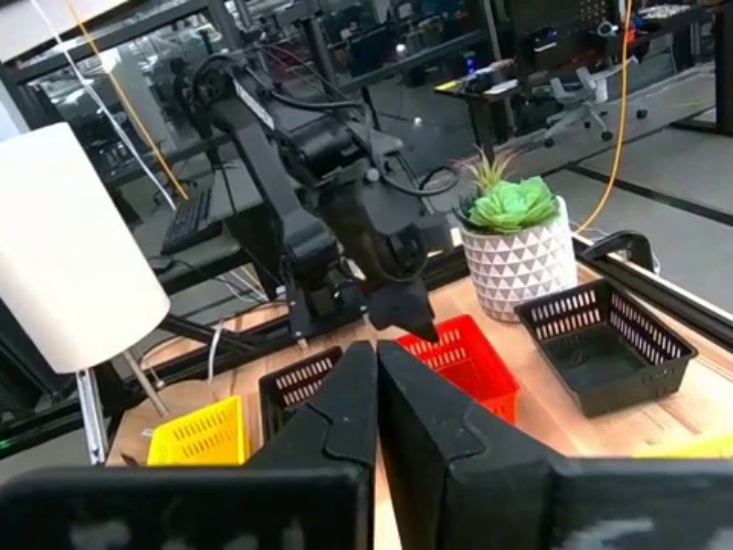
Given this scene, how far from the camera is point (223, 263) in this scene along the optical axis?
1.128m

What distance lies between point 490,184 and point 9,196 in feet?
1.787

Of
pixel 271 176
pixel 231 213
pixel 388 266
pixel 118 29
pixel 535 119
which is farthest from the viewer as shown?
pixel 535 119

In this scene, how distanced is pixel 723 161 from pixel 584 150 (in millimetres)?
930

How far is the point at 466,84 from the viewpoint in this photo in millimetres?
2734

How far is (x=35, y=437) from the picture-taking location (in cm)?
75.6

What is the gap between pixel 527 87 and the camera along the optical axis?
8.096 feet

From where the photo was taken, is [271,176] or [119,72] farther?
[119,72]

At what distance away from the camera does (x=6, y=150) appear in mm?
444

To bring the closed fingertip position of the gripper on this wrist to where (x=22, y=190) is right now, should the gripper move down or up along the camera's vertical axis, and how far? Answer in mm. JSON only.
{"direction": "up", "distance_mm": 102}

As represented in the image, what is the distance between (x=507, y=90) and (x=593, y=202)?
937 mm

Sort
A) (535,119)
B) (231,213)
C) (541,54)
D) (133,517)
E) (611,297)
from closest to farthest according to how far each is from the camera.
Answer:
(133,517), (611,297), (231,213), (541,54), (535,119)

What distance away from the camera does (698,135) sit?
10.896 feet

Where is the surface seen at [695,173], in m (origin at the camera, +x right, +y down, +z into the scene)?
(1.825, -0.566, 2.869)

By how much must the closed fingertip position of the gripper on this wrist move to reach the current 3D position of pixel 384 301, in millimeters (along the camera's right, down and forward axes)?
(15, 9, 410)

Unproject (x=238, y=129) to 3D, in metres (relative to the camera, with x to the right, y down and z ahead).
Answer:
(-0.166, -0.189, 0.631)

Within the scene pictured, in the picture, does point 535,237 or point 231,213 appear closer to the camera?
point 535,237

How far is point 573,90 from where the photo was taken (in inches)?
145.10

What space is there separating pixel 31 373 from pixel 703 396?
319.2 cm

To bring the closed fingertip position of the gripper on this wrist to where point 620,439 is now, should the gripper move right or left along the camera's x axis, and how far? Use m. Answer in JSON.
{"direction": "right", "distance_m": 0.227}

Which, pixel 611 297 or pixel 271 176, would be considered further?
pixel 271 176

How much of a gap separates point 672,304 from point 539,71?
7.059 feet

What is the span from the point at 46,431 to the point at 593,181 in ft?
10.686

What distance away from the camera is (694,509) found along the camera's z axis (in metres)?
0.037

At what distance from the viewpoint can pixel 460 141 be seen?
3734 mm

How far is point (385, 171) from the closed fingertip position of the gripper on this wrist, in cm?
38.9

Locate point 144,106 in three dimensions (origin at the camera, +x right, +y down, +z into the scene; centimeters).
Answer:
(-150.9, -114.6, 324.1)
